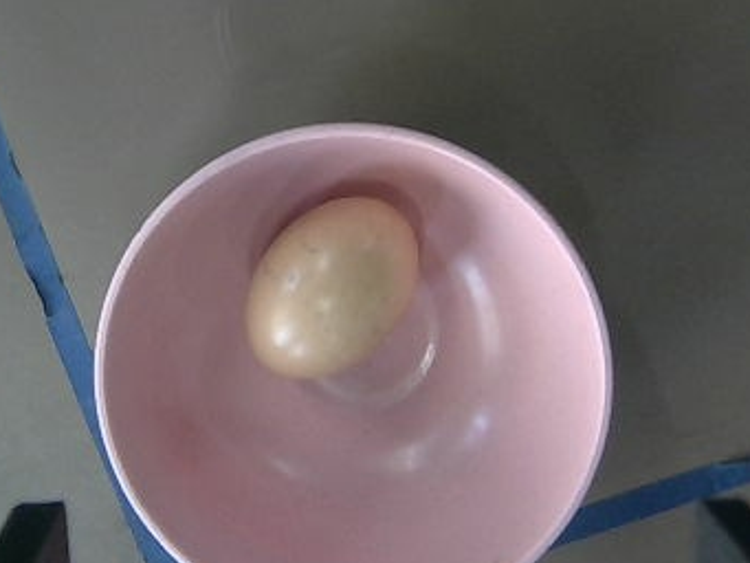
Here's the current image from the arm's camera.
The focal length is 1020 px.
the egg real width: 5.8 centimeters
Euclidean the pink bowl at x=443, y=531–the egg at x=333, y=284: 7.6 centimeters
